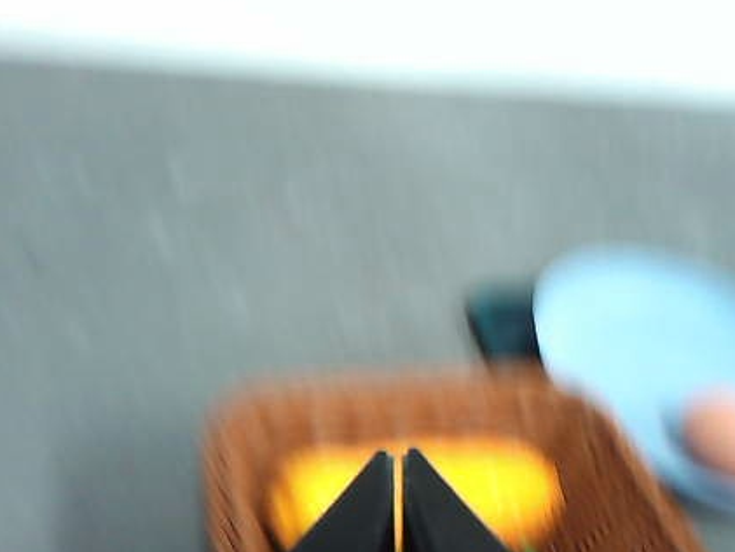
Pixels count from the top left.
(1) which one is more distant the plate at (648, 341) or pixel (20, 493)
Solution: The plate at (648, 341) is the more distant one.
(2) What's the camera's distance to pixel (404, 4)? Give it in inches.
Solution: Estimated at 31 in.
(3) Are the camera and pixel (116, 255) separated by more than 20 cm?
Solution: Yes
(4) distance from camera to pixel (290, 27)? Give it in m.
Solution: Close to 0.77 m.
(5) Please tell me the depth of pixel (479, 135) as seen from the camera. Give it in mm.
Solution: Maybe 740 mm.
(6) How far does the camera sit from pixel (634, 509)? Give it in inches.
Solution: It's roughly 14 in from the lens.
